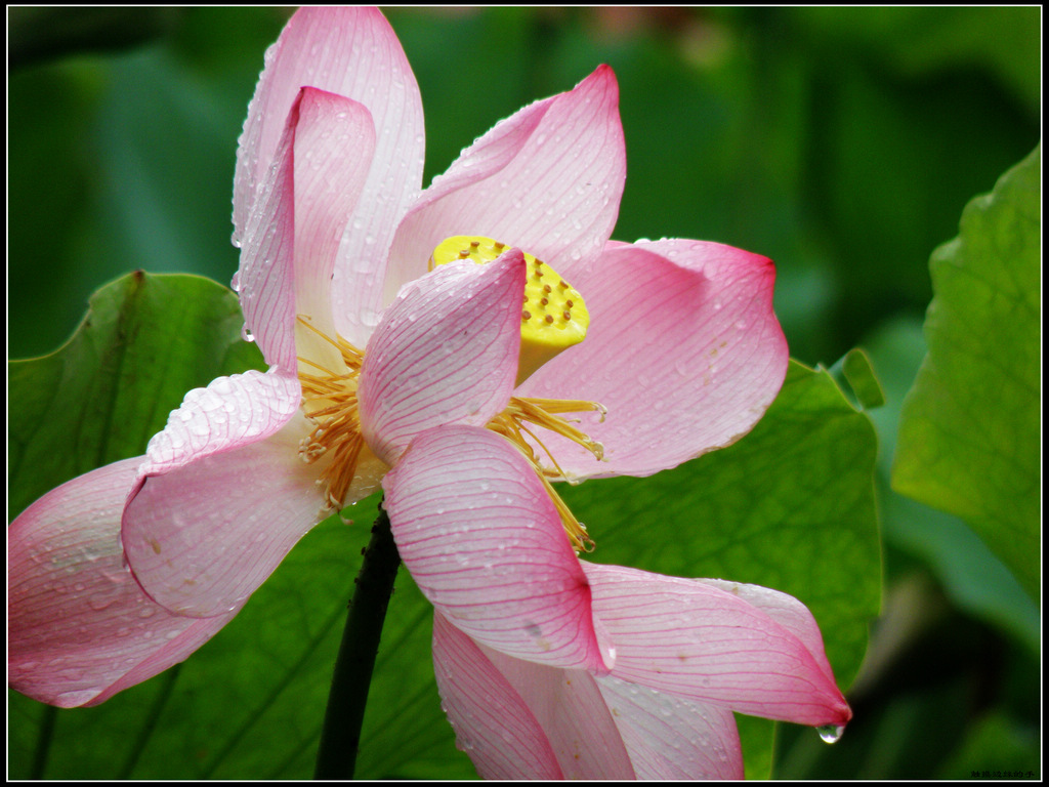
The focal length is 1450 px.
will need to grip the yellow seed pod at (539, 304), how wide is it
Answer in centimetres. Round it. 3 centimetres
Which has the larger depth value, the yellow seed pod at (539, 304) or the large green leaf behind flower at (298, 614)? the large green leaf behind flower
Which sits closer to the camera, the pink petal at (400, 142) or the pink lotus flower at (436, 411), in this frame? the pink lotus flower
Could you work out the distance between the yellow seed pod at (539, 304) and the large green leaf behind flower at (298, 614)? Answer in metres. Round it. 0.12 metres
